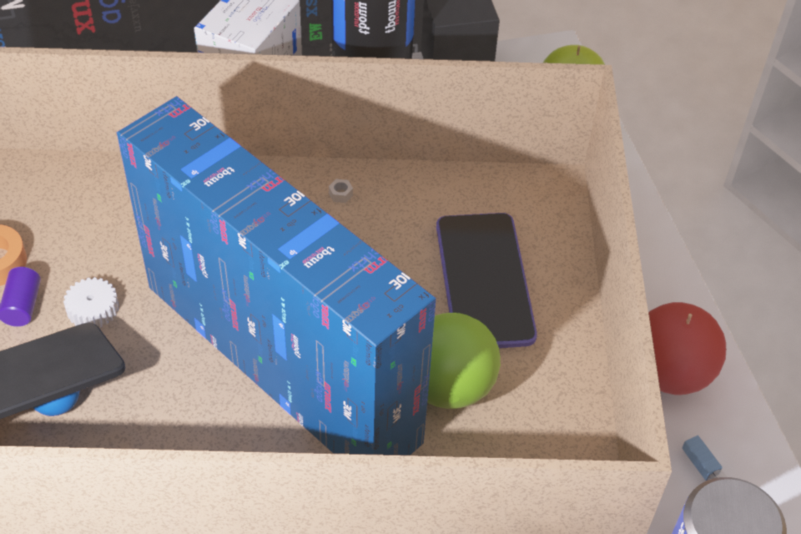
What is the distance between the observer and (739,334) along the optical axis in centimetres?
211.7

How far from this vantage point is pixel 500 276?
3.427 feet

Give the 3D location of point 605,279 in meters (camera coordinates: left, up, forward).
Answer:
(-0.172, -0.011, 1.022)

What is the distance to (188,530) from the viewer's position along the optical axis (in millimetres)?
876

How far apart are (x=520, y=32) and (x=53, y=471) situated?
1965 millimetres

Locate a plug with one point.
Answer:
(702,458)

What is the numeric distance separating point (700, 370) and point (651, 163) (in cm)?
147.9

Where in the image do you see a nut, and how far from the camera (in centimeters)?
[340, 186], 111.0 centimeters

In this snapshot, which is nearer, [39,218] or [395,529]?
[395,529]

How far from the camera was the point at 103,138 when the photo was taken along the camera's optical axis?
1123 millimetres

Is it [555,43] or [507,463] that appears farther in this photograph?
[555,43]

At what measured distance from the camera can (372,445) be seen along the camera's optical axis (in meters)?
0.872

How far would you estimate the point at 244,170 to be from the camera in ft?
2.855

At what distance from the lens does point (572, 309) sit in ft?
3.396

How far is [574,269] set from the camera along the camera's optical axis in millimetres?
1063

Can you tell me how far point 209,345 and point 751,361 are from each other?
1.322 m

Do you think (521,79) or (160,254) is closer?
(160,254)

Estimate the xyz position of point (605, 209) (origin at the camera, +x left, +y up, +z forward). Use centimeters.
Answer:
(-17.3, 4.9, 103.0)

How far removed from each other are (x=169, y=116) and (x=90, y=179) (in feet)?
0.788
